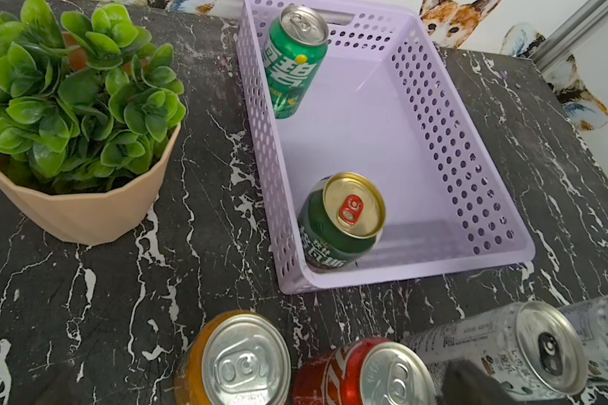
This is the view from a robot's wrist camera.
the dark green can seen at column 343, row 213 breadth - 7.0 cm
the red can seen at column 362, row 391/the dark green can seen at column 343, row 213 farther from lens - the dark green can
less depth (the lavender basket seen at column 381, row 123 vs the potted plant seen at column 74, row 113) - the potted plant
